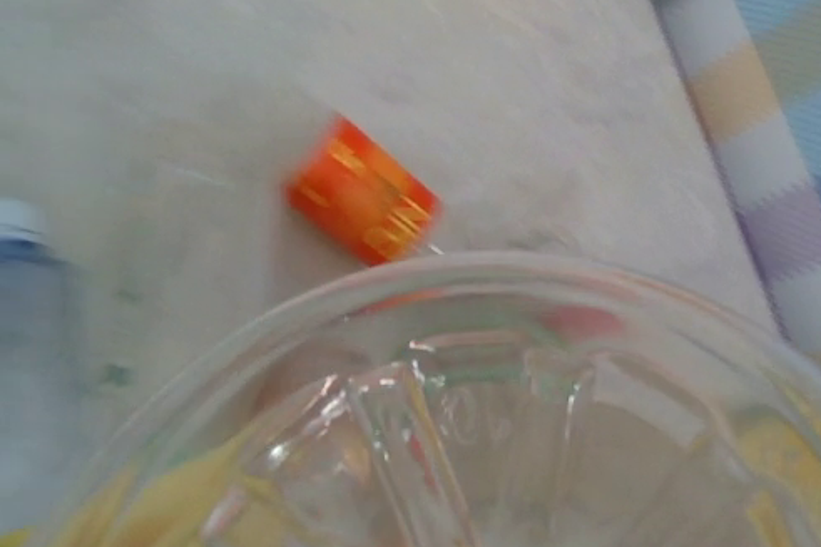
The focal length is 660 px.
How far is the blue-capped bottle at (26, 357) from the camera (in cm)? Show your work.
Actual size ≈ 13.0 cm
Opposite edges: (26, 204), (26, 524)
Apparent size = 524 − 204 = 320 px
Distance from the camera = focal length × actual size / apparent size = 660 × 13.0 / 320 = 26.8 cm
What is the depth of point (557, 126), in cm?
57.9
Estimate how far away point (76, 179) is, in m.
0.321
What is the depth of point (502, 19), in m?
0.586
